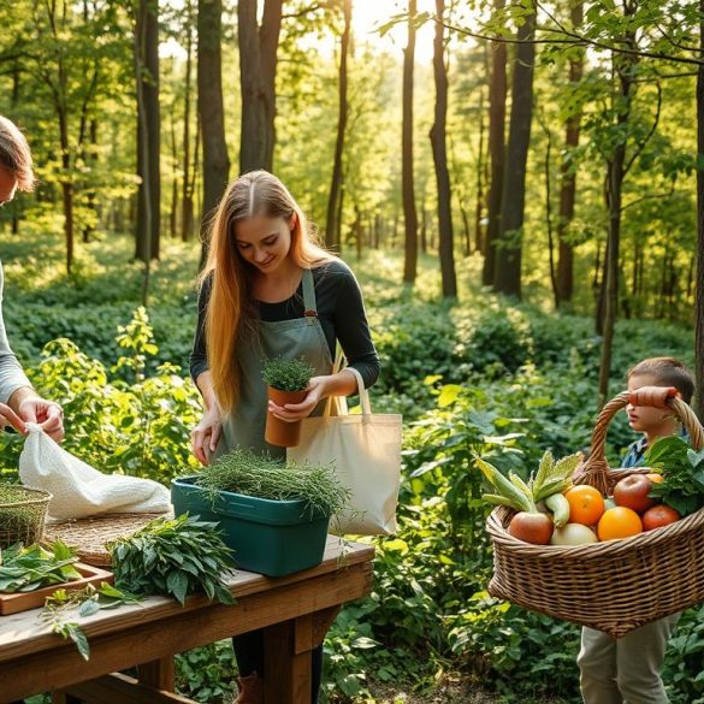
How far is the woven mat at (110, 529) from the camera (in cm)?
251.6
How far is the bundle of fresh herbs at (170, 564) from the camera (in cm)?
216.6
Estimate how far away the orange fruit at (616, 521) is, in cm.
247.5
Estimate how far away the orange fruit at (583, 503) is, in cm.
260.2
